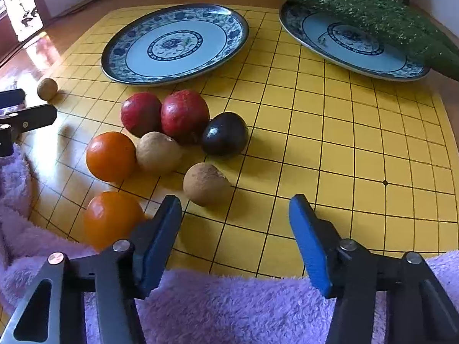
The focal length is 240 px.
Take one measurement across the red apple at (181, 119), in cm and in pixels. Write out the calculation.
True span ≈ 3.1 cm
Edges: (172, 137), (196, 92)
Apparent span = √((196 − 172)² + (137 − 92)²) = 51 px
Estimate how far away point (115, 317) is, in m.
0.041
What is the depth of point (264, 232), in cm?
11.9
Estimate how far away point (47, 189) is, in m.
0.134
